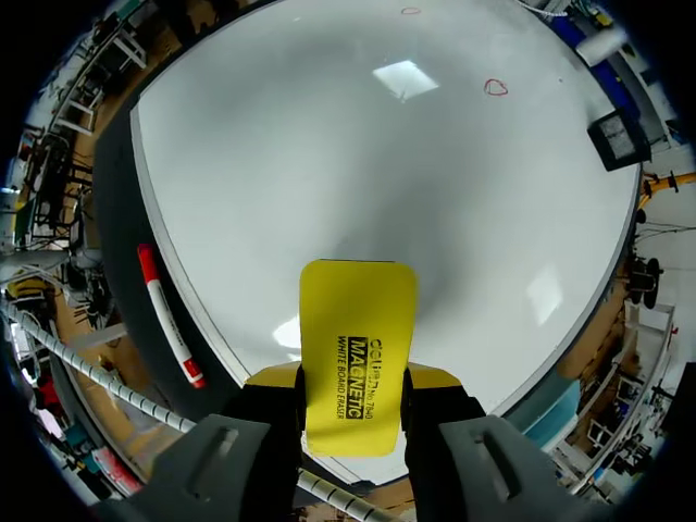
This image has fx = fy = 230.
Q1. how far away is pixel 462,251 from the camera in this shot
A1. Around 15.3 cm.

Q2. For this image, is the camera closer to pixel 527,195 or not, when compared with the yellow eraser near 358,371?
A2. No.

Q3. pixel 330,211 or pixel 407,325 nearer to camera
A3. Pixel 407,325.

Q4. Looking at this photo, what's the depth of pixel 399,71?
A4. Around 14.8 cm.

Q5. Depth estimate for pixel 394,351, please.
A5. Around 8.5 cm.

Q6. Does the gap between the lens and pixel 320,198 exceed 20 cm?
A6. No.

